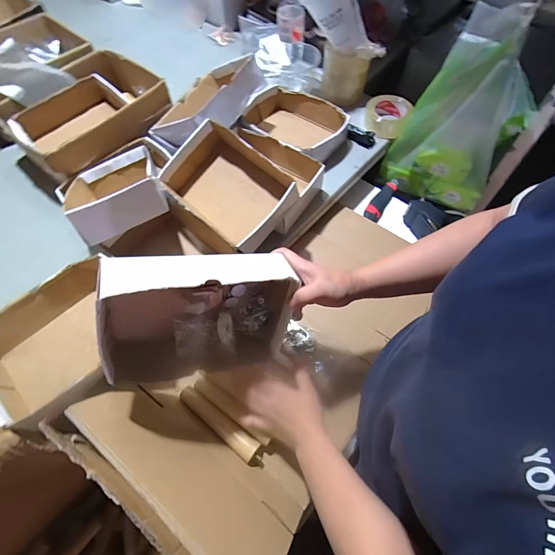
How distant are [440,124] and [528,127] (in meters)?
0.170

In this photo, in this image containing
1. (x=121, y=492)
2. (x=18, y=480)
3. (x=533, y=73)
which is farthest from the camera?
(x=533, y=73)

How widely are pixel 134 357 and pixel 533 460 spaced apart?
1.391ft

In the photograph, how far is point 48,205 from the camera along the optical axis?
0.729 meters

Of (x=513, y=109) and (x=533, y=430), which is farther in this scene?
(x=513, y=109)

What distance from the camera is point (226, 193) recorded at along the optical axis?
64.6cm

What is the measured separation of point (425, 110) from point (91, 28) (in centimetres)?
124.3

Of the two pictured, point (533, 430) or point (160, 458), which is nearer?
point (533, 430)

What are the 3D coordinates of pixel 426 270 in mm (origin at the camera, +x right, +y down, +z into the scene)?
(200, -9, 432)

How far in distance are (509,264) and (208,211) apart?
20.67 inches

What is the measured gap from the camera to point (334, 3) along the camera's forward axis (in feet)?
2.247

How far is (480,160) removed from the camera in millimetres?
769

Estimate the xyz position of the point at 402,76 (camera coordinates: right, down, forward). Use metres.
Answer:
(0.414, -0.665, 1.063)

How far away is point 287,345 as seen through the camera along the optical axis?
0.573 m

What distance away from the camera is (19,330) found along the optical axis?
1.719 feet

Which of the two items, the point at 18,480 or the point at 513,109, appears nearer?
the point at 18,480

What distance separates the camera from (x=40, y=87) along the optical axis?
2.444 ft

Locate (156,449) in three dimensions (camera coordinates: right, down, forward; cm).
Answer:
(-16.3, 23.2, 43.3)

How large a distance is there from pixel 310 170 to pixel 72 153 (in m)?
0.497

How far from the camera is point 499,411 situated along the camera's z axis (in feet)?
0.644

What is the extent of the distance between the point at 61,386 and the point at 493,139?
980mm

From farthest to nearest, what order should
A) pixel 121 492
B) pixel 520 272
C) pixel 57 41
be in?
pixel 57 41 → pixel 121 492 → pixel 520 272

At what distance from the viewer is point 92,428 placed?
412mm
